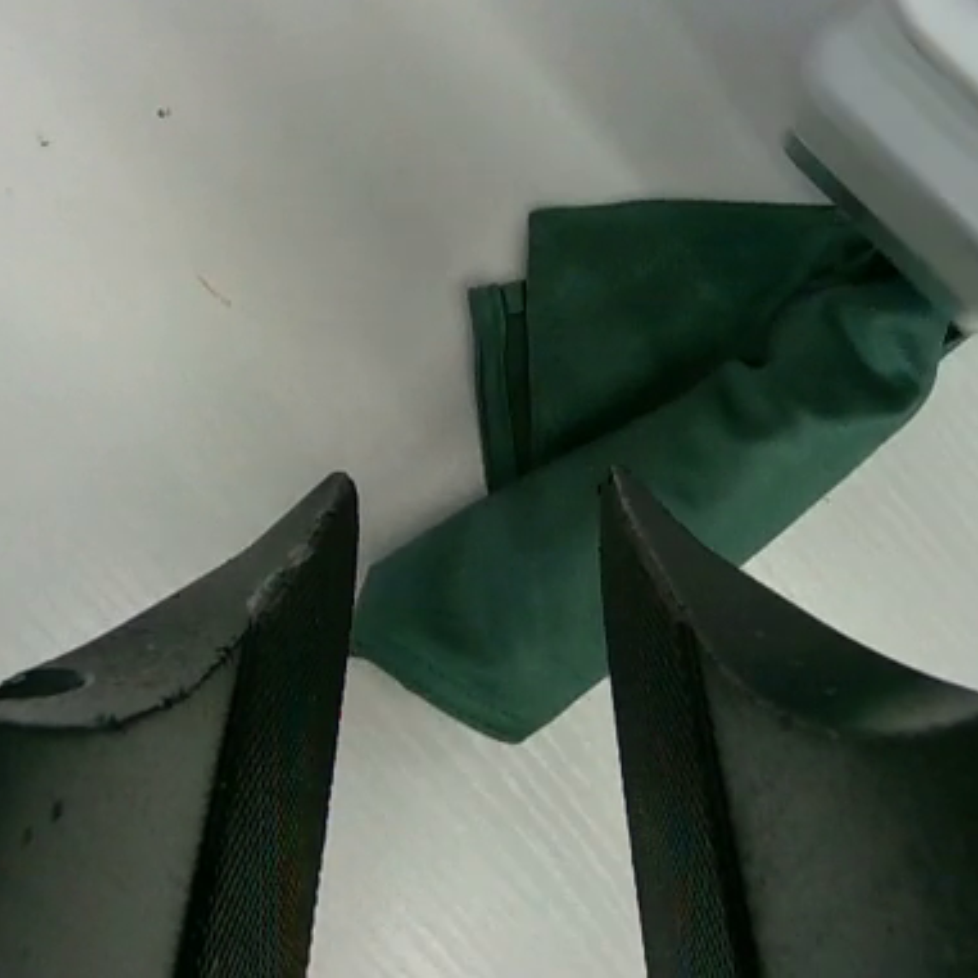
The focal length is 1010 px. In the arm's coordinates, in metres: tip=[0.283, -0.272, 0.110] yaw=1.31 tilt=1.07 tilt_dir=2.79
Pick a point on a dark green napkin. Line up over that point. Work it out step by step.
Dark green napkin: pixel (727, 350)
Spot straight below the gripper: (413, 517)
Offset right in the image ~ 0.082 m
Offset up in the image ~ 0.043 m
Image right, in the arm's axes = (cos(yaw), sin(yaw)) = (cos(1.31), sin(1.31)) = (0.258, 0.966)
Image up, in the arm's axes = (-sin(yaw), cos(yaw)) = (-0.966, 0.258)
Move = offset right * image right + offset up * image up = 0.082 * (0.258, 0.966) + 0.043 * (-0.966, 0.258) = (-0.020, 0.090) m
Target = tip + move = (0.283, -0.272) + (-0.020, 0.090) = (0.263, -0.182) m
Distance to move = sqrt((-0.020)**2 + 0.090**2) = 0.092 m
Lined up to begin with (within 0.02 m)? 0.092 >= 0.02, so no
